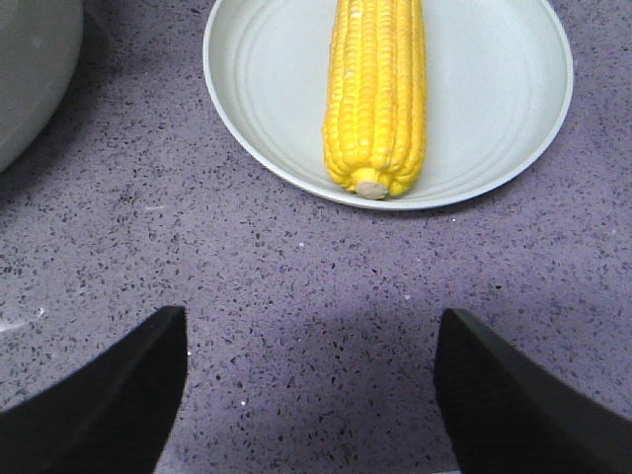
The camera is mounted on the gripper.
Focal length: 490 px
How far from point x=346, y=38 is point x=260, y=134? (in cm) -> 6.4 cm
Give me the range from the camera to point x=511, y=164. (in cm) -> 24.2 cm
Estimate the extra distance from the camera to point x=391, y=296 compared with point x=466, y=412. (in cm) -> 12.9 cm
